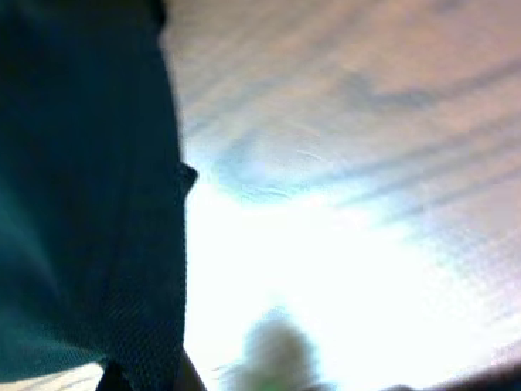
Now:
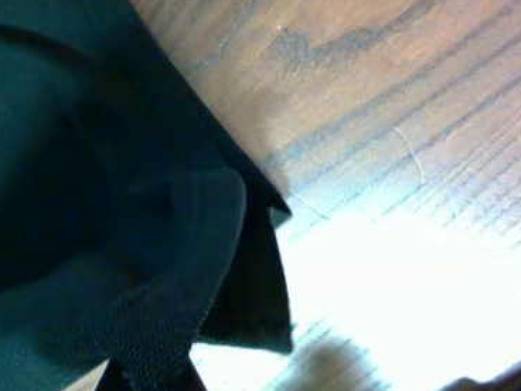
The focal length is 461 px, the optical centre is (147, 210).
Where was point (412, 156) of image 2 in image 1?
[424, 208]
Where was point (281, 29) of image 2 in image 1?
[351, 71]
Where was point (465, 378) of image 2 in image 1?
[402, 386]
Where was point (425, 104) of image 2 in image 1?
[450, 168]
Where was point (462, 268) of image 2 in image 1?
[431, 305]
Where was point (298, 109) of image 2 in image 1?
[342, 145]
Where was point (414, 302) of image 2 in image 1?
[384, 323]
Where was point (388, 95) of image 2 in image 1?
[422, 153]
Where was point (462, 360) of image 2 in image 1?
[406, 373]
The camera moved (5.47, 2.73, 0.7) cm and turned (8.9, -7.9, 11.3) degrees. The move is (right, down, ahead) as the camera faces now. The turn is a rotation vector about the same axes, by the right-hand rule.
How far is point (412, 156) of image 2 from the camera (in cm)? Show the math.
Match in image 1: (424, 208)
Lens distortion: small
Corrected for the turn = (424, 208) rotated by (-8.9, 7.9, -11.3) degrees = (520, 216)
Shift in x = 520 - 412 = 108 px
Pixels from centre = 520 - 147 = 373 px
Depth = (focal length * move right - pixels from centre * move ahead) / shift = (461 * 5.47 - 373 * 0.7) / 108 = (2521.67 - 261.1) / 108 = 2260.57 / 108 = 20.9 cm
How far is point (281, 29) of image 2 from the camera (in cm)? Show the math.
Match in image 1: (351, 71)
Lens distortion: small
Corrected for the turn = (351, 71) rotated by (-8.9, 7.9, -11.3) degrees = (395, 95)
Shift in x = 395 - 281 = 114 px
Pixels from centre = 395 - 147 = 248 px
Depth = (focal length * move right - pixels from centre * move ahead) / shift = (461 * 5.47 - 248 * 0.7) / 114 = (2521.67 - 173.6) / 114 = 2348.07 / 114 = 20.6 cm
